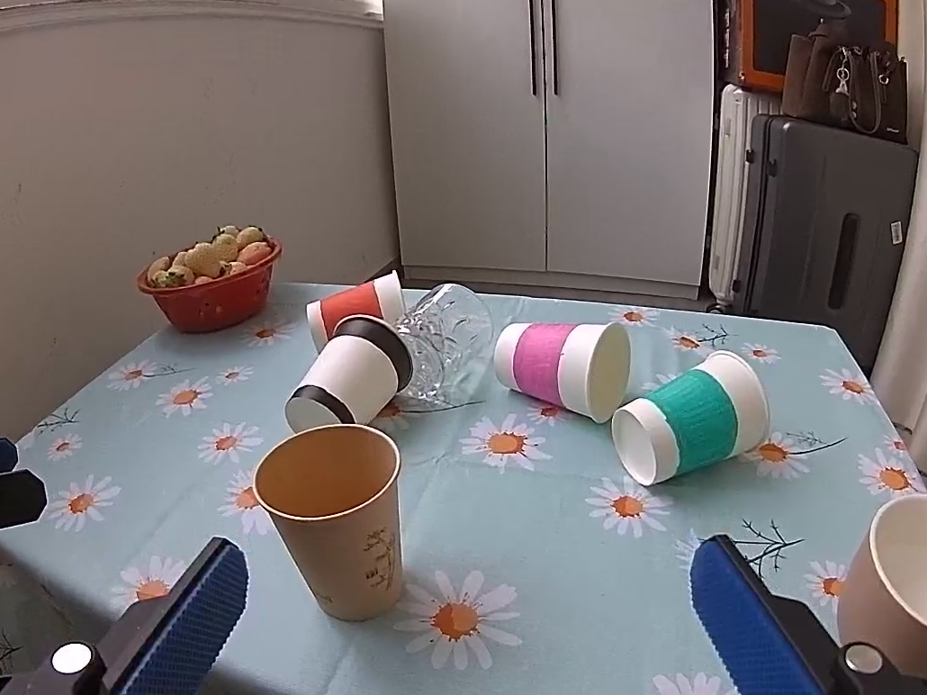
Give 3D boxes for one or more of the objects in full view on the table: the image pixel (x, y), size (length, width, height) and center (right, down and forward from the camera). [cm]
brown paper cup: [329, 493]; [7.0, 6.8, 8.7]; [-6.1, 9.4, 26.9] cm

